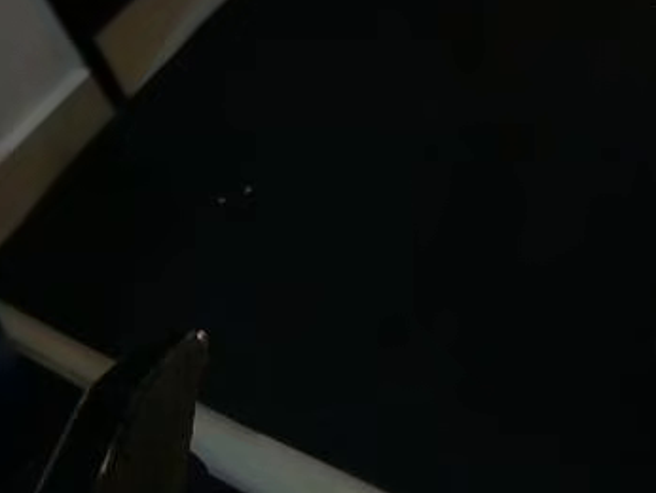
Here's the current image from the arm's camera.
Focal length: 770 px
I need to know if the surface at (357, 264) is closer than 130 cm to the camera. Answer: yes
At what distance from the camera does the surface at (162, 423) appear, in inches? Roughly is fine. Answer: 4
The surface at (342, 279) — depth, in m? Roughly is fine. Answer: 0.98
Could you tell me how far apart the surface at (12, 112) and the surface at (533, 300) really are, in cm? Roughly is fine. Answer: 74
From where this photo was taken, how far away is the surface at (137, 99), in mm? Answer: 1243
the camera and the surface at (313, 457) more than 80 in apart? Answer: no
